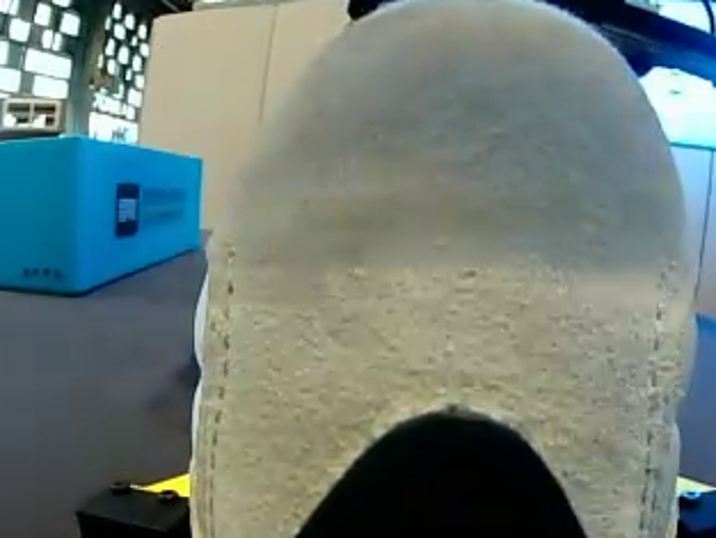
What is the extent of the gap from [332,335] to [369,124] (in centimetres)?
3.0

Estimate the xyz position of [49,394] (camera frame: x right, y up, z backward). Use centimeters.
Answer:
(-15.7, -6.0, -20.1)

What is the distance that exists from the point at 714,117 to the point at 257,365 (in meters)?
2.017

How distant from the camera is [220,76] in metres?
2.456

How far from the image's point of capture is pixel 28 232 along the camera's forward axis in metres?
0.378

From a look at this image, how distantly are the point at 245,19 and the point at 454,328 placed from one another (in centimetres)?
278.5

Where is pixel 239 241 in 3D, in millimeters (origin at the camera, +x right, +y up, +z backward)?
(-19, 4, -73)

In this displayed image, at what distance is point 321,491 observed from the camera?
0.062 meters

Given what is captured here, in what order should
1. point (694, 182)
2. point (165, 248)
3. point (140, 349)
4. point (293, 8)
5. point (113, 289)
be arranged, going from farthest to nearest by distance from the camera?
point (293, 8), point (694, 182), point (165, 248), point (113, 289), point (140, 349)

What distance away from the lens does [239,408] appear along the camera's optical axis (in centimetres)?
6.9

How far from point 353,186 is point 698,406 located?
25.6 cm

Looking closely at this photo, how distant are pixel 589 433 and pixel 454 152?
4.4 cm

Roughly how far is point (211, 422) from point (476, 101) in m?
0.061

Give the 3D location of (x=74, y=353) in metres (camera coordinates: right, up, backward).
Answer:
(-0.177, -0.050, -0.259)

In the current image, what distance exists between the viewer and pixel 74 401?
20.0cm

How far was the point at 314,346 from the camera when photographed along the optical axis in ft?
0.222

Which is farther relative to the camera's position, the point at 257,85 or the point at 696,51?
the point at 257,85

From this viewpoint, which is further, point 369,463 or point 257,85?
point 257,85

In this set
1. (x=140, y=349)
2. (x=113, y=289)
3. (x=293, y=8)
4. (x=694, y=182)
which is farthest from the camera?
(x=293, y=8)

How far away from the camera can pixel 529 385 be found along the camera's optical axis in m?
0.061

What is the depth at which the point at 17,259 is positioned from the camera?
1.254 ft

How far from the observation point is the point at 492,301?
2.51 inches

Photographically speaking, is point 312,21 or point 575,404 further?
point 312,21
